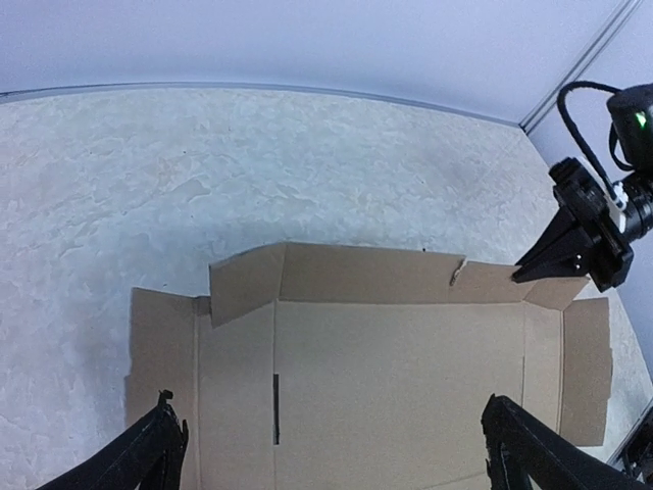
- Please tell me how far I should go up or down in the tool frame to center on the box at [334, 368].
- Down by 13 centimetres
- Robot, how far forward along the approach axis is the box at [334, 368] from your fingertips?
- 15 centimetres
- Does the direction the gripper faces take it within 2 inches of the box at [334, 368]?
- No
